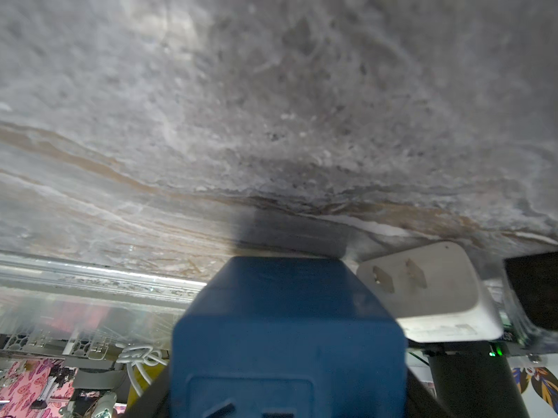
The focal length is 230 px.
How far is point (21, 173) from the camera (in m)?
0.077
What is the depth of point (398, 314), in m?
0.095
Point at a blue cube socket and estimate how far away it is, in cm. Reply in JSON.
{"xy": [288, 344], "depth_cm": 6.0}
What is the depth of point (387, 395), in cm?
6.1
